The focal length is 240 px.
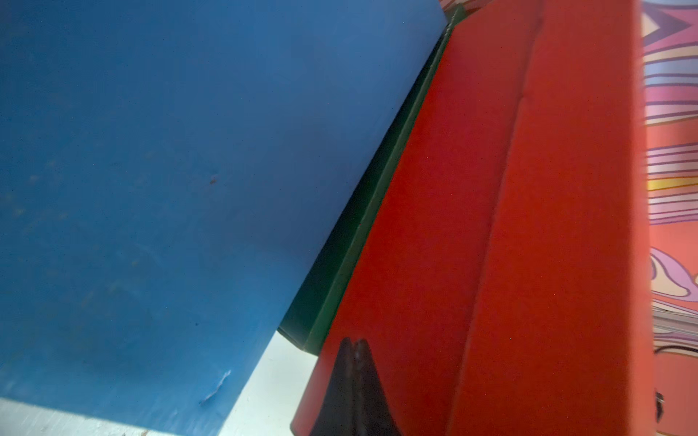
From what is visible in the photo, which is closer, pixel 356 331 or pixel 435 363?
pixel 435 363

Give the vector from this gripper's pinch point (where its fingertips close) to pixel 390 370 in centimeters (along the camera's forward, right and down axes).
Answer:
(0.5, 1.6, 1.0)

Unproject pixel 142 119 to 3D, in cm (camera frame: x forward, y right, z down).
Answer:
(9.3, -7.9, -3.4)

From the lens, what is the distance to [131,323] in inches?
3.54

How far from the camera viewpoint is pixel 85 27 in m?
0.084

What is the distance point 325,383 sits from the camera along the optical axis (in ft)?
0.390

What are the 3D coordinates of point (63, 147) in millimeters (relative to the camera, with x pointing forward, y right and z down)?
(80, -95, -21)

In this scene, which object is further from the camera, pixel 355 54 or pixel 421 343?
pixel 355 54

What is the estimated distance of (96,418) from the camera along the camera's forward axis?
0.277 ft

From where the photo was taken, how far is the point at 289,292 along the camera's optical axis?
5.18 inches

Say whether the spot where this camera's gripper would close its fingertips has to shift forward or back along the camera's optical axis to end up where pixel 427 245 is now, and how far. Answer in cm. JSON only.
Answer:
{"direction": "forward", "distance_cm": 2.3}

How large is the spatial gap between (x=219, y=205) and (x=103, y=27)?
2.72 inches

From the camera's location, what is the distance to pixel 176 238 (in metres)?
0.099

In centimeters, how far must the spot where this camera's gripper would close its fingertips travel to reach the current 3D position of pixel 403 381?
2.3

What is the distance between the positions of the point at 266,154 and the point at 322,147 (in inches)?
1.37

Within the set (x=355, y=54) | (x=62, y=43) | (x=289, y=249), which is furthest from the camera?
(x=355, y=54)

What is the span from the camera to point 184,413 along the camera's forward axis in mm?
100

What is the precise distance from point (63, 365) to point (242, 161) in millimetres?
90

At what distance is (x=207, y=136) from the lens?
10.6 centimetres

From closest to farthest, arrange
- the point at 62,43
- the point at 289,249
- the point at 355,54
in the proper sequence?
the point at 62,43
the point at 289,249
the point at 355,54

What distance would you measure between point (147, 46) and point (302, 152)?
0.237ft

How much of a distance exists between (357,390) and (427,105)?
0.592 feet

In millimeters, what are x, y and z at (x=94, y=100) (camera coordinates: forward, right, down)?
(85, -89, -37)

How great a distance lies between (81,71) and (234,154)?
0.052 m

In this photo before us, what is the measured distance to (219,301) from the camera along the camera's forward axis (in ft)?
0.355

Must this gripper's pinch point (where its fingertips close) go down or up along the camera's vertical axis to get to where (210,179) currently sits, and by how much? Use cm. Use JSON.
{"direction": "up", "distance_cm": 6.5}
